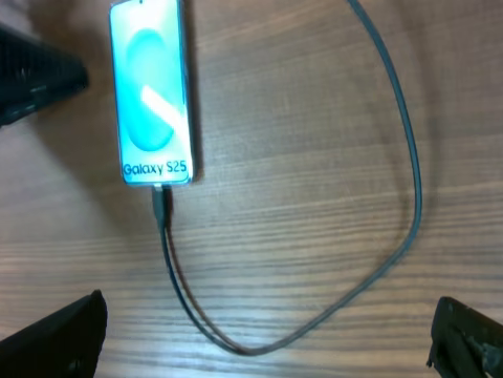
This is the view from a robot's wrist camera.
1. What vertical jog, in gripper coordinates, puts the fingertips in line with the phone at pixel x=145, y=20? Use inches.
up by 3.2 inches
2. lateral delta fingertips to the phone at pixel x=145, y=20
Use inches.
left by 3.9 inches
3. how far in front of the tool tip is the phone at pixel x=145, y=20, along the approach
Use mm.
224 millimeters
